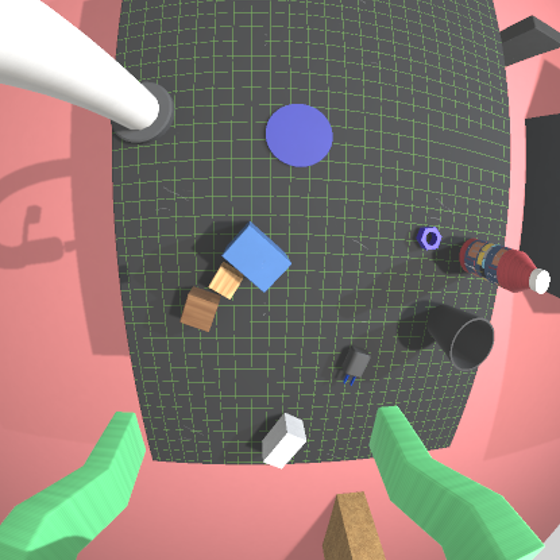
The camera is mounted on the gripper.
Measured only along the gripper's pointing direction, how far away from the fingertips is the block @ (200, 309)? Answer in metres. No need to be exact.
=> 0.31 metres
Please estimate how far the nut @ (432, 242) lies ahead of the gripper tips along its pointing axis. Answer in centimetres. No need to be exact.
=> 35 centimetres
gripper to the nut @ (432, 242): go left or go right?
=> right
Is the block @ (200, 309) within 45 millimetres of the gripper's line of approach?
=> no
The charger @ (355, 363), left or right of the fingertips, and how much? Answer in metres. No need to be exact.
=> 0.16 metres right
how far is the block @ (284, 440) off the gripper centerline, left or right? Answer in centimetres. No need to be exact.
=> 5 centimetres right
